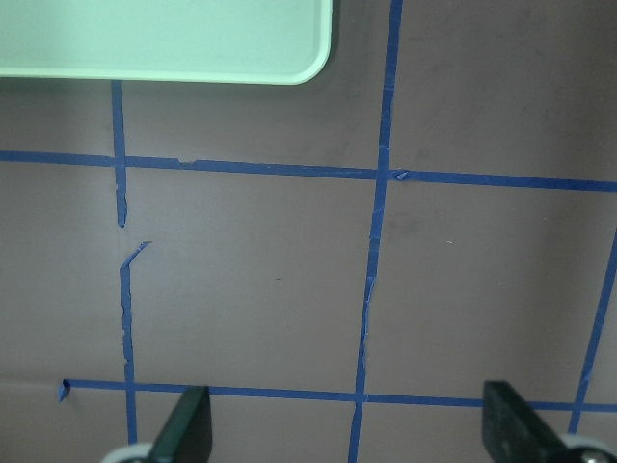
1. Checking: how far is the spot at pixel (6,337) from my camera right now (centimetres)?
46.3 centimetres.
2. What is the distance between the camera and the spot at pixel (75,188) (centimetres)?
42.3 centimetres.
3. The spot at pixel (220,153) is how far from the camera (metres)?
0.415 metres.
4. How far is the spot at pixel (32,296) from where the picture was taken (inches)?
17.8 inches.
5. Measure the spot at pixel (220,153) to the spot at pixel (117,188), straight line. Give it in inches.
4.1 inches.
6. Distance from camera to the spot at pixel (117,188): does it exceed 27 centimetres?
Yes.
